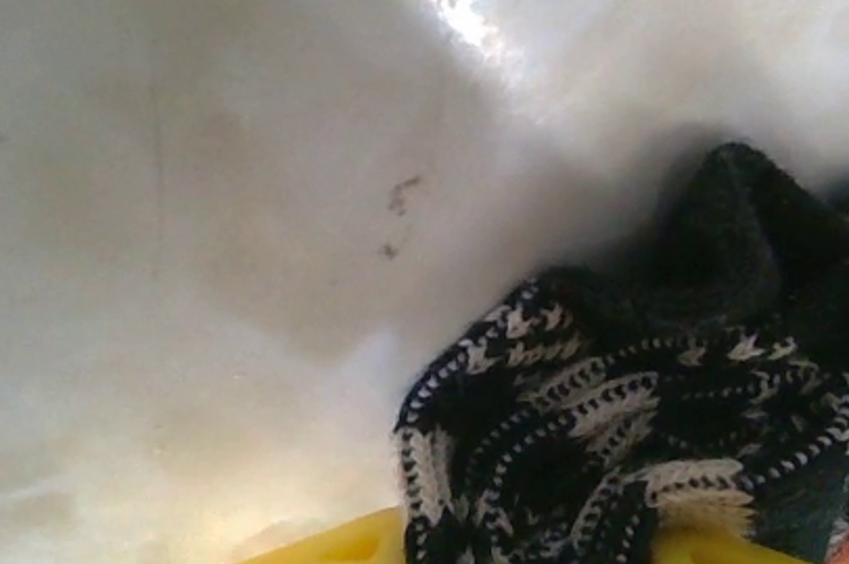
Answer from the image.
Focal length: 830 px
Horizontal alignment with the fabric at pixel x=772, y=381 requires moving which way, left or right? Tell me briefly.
With the gripper as reference, the fabric at pixel x=772, y=381 sits to the right.

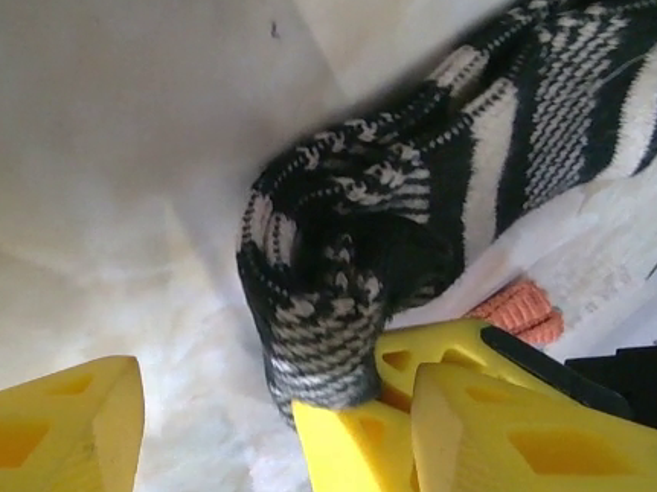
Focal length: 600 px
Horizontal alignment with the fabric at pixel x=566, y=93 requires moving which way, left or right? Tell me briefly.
With the gripper as reference, the fabric at pixel x=566, y=93 sits to the right.

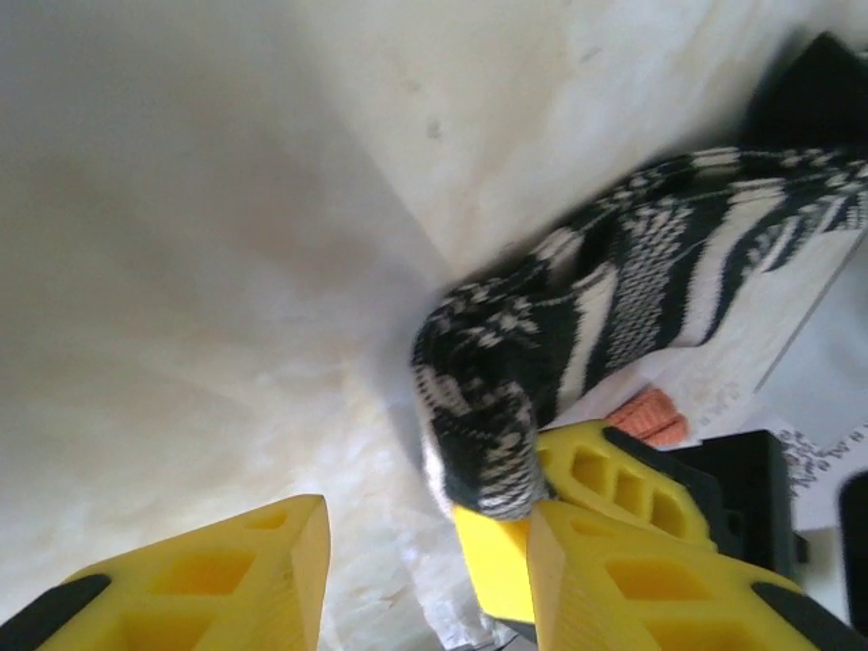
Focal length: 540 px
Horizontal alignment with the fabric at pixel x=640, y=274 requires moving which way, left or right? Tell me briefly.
With the gripper as reference, the fabric at pixel x=640, y=274 sits to the right.

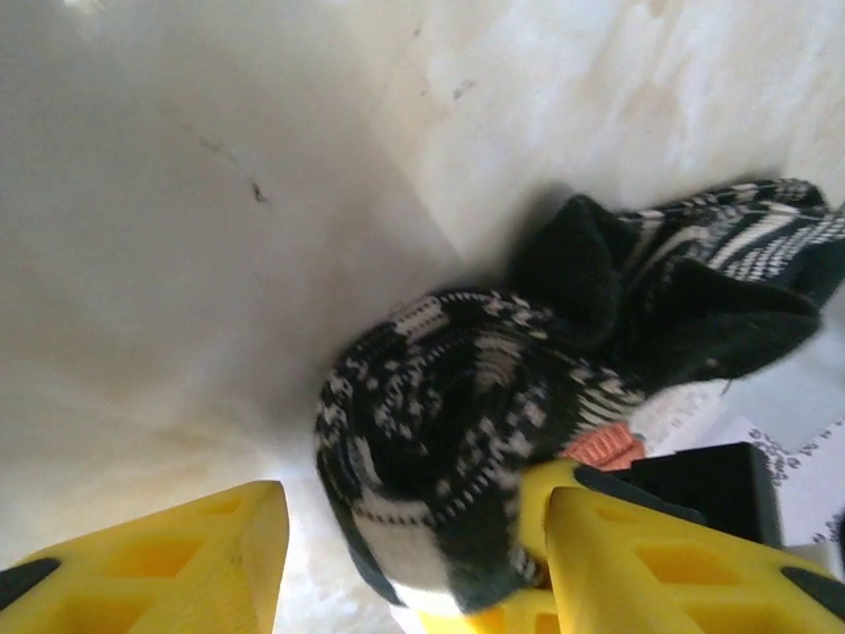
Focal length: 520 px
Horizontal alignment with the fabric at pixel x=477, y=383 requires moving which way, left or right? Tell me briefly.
With the gripper as reference, the fabric at pixel x=477, y=383 sits to the right.

